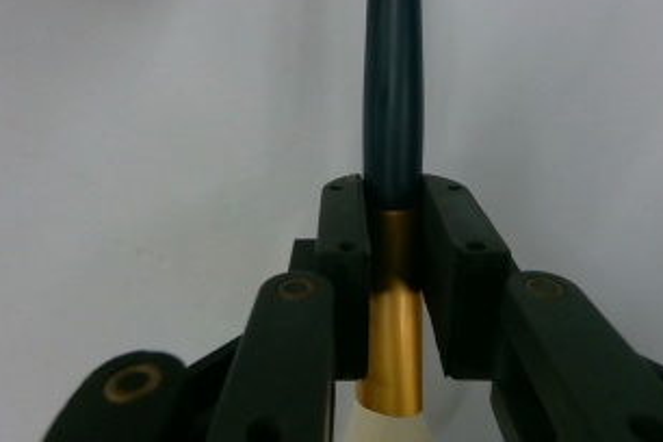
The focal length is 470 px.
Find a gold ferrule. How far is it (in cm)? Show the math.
Position in the image: (388, 391)
Edges: (390, 211), (390, 414)
Apparent span = 414 - 211 = 203 px
True span ≈ 4.0 cm
Distance from the camera = focal length × true span / apparent span = 470 × 4.0 / 203 = 9.3 cm
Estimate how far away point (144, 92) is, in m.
0.127
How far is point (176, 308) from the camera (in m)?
0.135
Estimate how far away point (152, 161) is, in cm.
12.9
